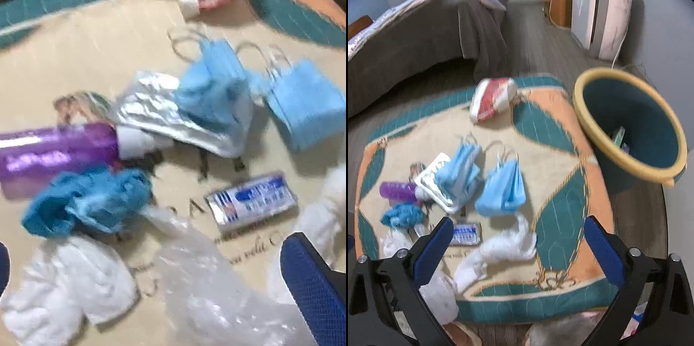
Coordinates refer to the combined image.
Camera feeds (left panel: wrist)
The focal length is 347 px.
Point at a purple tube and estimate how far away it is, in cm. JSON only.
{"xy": [50, 159], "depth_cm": 21.6}
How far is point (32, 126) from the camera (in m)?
0.258
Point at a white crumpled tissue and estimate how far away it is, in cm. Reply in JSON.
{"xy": [70, 300], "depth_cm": 18.0}
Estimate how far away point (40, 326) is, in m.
0.175
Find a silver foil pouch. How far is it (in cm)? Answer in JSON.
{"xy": [162, 117], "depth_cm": 23.3}
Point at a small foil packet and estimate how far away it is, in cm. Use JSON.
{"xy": [249, 204], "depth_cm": 20.7}
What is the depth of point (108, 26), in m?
0.308
